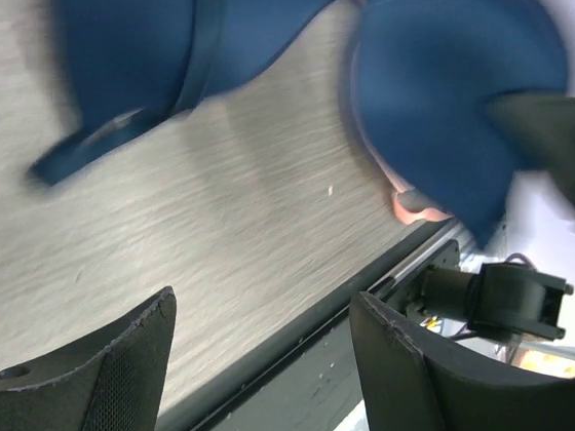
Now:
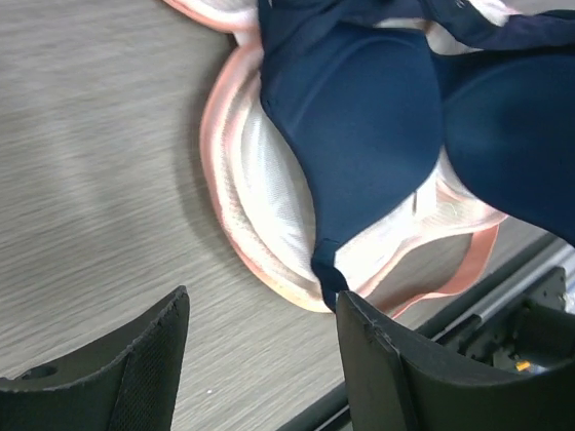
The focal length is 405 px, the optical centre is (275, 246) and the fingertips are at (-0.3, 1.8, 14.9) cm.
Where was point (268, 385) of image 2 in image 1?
[222, 322]
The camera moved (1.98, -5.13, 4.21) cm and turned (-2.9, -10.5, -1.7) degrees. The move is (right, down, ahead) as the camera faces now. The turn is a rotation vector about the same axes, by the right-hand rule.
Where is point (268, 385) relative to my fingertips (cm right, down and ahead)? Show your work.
Same point in image 1: (222, 322)
Lens distortion: small
With the camera's turn undone = (222, 322) rotated by (2.9, 10.5, 1.7) degrees = (295, 300)
Parallax in y = 300 - 385 = -85 px
Pixels from centre = 300 - 246 = 54 px
Depth = (focal length * move down - pixels from centre * move ahead) / parallax = (405 * (-5.13) - 54 * 4.21) / (-85) = (-2077.65 - 227.34) / (-85) = -2304.99 / (-85) = 27.1 cm
Right of the camera = (x - centre x) * depth / focal length = (268 - 275) * 27.1 / 405 = -0.5 cm
Down from the camera = (y - centre y) * depth / focal length = (385 - 246) * 27.1 / 405 = 9.3 cm
Offset = (right, down, depth) - fingertips = (-0.5, 9.3, 27.1) - (-0.3, 1.8, 14.9) = (-0.2, 7.5, 12.2) cm
Between the fingers? no
